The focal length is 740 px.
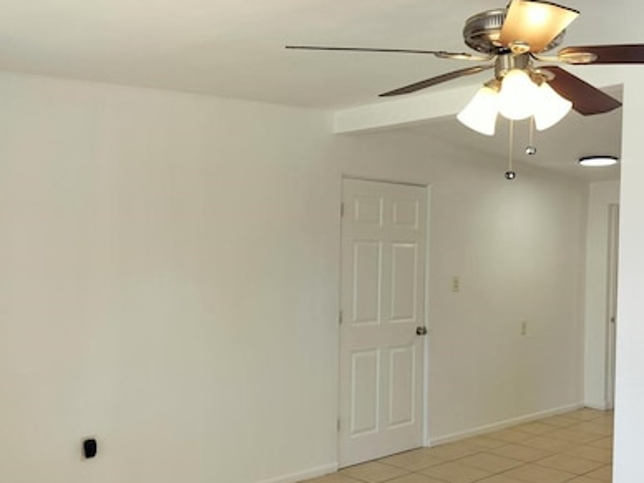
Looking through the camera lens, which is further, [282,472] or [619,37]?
[282,472]

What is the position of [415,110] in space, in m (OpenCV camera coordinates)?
(0.54, -0.75, 4.23)

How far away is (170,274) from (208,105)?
0.98 meters

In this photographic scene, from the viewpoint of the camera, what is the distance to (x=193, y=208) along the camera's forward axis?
13.6ft

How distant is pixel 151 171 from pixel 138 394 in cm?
119

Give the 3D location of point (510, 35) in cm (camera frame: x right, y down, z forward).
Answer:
(48, -52, 188)

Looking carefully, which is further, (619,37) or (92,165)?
(92,165)

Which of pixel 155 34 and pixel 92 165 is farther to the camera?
pixel 92 165

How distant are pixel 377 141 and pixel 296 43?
6.72 feet

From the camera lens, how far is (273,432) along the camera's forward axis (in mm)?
4496

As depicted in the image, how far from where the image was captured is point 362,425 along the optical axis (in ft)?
16.5

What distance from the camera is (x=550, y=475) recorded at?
15.6ft

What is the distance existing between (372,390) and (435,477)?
0.73 meters

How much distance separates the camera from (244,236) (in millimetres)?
4373

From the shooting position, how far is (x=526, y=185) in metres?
6.34

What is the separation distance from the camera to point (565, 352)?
6822mm

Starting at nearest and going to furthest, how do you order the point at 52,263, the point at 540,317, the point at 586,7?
the point at 586,7 < the point at 52,263 < the point at 540,317

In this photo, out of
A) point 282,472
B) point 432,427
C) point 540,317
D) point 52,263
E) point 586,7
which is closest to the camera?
point 586,7

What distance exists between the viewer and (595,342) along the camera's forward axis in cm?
698

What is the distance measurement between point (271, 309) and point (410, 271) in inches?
51.5

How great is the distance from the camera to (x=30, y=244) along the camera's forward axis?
11.9 ft

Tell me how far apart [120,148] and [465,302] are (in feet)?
9.90

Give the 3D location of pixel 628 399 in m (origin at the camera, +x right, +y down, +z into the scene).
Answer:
(1.38, 0.71, 3.22)
